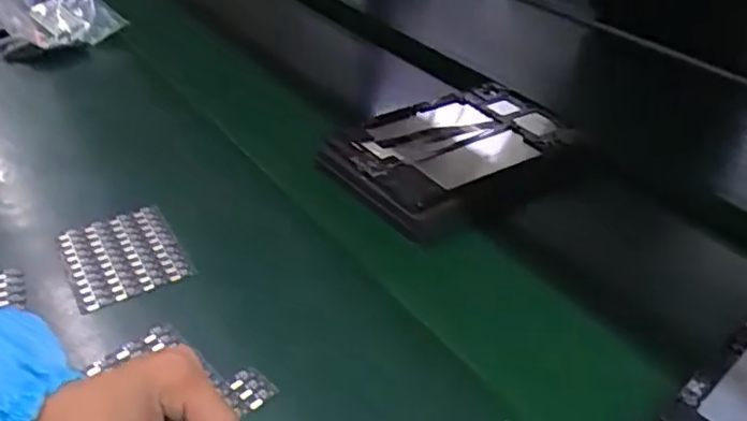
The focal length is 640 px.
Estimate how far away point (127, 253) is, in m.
0.50
